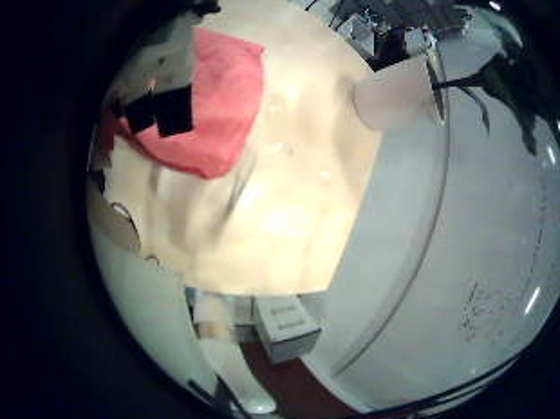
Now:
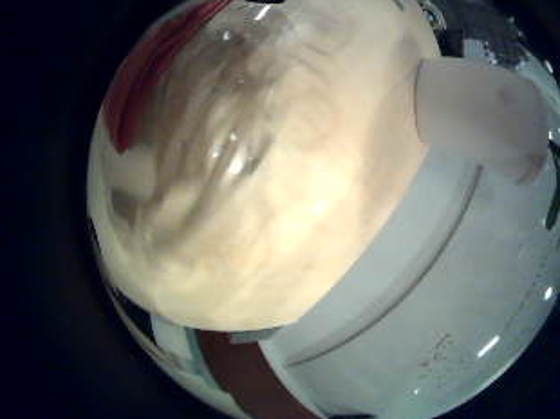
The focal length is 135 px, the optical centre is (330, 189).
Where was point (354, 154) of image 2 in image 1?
[330, 145]
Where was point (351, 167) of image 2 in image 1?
[330, 150]
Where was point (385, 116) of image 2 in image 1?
[340, 125]
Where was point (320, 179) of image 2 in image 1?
[318, 157]
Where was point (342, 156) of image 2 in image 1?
[324, 146]
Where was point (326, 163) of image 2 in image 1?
[318, 150]
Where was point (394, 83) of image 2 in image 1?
[340, 108]
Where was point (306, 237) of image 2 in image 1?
[318, 187]
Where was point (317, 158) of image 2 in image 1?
[314, 148]
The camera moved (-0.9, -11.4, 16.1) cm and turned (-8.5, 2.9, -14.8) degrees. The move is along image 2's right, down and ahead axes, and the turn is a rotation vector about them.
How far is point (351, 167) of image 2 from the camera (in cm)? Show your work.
Same point in image 1: (330, 150)
Lens distortion: small
Without the rotation = (330, 150) rotated by (8.5, -2.9, 14.8) degrees = (336, 128)
Shift in y = 128 - 167 = -39 px
Pixels from centre = 128 - 189 = -61 px
Depth = (focal length * move down - pixels from centre * move ahead) / shift = (135 * (-11.4) - (-61) * 16.1) / (-39) = (-1539 - (-982.1)) / (-39) = -556.9 / (-39) = 14.3 cm
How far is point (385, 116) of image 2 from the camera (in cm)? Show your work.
Same point in image 1: (340, 125)
Lens distortion: too large to triangulate
Depth ≈ 14.0 cm
